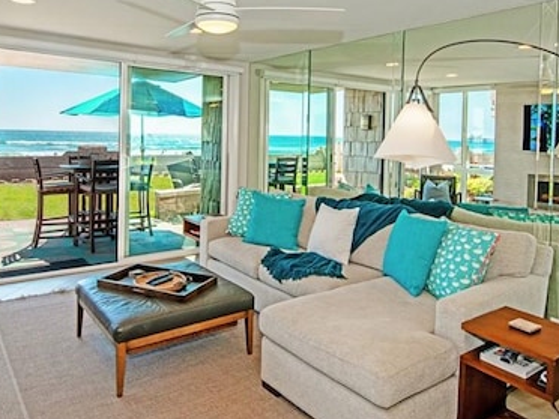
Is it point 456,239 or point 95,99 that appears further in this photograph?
point 95,99

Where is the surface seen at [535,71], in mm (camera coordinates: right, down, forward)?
(1910, -1063, 3697)

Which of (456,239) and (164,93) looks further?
(164,93)

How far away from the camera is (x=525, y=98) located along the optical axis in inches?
152

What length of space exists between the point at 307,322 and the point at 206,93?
404cm

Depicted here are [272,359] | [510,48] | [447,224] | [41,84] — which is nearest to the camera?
[272,359]

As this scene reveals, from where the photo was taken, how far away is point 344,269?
364 centimetres

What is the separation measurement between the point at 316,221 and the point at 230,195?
2345 millimetres

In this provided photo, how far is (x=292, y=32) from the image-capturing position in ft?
14.4

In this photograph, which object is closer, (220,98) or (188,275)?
(188,275)

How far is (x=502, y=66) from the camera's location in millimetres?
4044

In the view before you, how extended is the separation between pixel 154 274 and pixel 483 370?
208 centimetres

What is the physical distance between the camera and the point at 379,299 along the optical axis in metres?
2.97

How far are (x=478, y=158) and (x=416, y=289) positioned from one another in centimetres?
207

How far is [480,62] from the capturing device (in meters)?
4.18

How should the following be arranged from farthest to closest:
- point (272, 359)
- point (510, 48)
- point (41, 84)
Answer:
point (41, 84)
point (510, 48)
point (272, 359)

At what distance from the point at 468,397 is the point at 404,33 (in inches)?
126

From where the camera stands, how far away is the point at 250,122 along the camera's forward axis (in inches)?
242

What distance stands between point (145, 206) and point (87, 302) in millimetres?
2612

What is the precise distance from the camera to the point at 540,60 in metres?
3.63

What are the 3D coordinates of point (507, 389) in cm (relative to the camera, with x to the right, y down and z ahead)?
(124, 98, 285)

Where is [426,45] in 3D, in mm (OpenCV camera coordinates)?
(1354, -1554, 4434)

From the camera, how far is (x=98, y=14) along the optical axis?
11.7 ft
